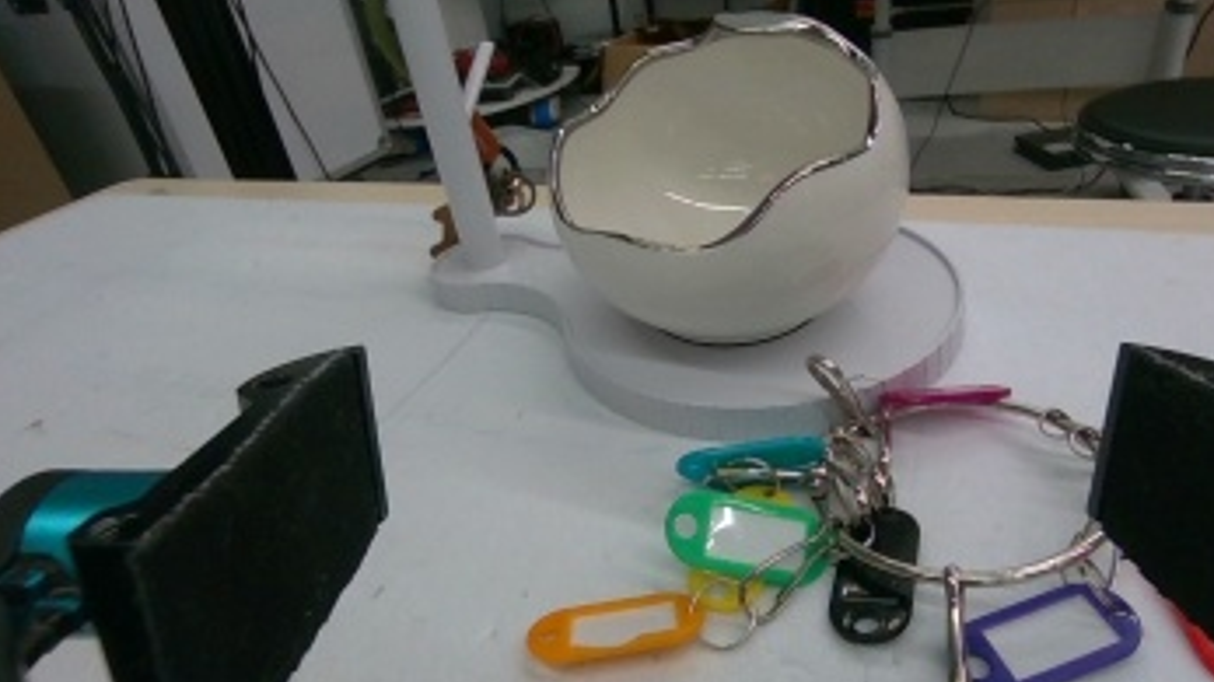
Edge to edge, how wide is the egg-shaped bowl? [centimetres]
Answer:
12.5 cm
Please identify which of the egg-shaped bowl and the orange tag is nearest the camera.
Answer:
The orange tag is nearer the lens.
